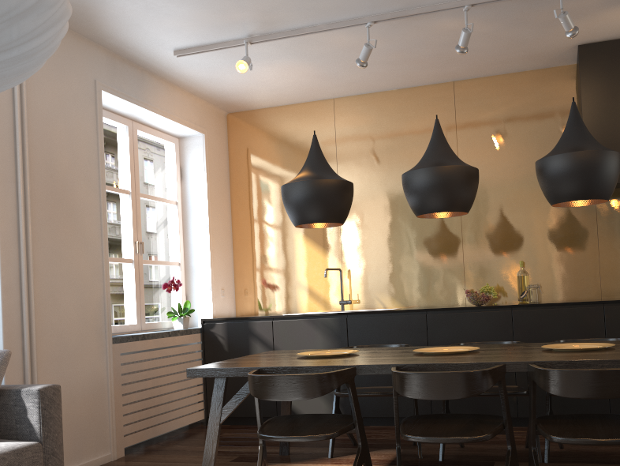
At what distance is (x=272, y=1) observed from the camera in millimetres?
4303

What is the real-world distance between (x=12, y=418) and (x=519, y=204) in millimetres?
4095

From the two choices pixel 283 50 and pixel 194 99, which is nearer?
pixel 283 50

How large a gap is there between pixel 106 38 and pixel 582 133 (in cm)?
310

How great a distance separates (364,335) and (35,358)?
94.1 inches

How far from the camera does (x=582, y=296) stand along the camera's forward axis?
215 inches

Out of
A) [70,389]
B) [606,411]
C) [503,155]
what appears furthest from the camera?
[503,155]

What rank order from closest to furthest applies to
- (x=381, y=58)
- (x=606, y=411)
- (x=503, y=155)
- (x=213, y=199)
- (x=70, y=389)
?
(x=70, y=389), (x=606, y=411), (x=381, y=58), (x=503, y=155), (x=213, y=199)

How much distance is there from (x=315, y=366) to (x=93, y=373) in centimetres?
189

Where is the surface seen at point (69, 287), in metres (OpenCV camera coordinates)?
(-1.49, 0.34, 4.38)

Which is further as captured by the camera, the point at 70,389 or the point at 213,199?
the point at 213,199

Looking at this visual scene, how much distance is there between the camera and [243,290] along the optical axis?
6.50 metres

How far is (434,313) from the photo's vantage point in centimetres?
519

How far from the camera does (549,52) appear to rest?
5.35m

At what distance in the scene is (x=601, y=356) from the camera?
9.82 feet

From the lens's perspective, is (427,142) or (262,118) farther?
(262,118)

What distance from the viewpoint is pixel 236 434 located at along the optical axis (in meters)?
5.27

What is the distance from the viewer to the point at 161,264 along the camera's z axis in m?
5.85

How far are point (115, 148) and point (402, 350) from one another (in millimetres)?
50100

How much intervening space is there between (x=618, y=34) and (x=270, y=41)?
2496mm

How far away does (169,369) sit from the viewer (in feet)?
17.5

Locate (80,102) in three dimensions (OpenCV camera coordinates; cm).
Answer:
(-149, -84, 467)

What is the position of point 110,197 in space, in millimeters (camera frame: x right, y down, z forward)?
(-14118, -2489, 50375)
